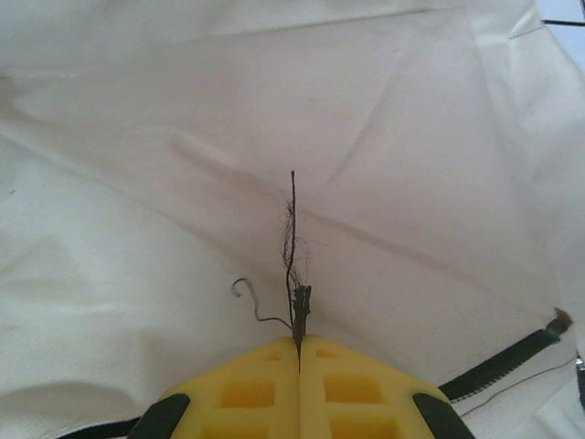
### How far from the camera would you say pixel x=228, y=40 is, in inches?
Pixel x=228, y=40 sits about 9.2in away.

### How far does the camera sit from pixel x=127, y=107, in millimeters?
Estimated at 217mm.

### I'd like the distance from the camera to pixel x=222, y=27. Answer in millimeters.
Estimated at 237mm.

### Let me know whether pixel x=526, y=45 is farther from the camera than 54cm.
Nope

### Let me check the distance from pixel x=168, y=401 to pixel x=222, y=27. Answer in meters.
About 0.239m.

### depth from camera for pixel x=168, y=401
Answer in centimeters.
6.2cm.

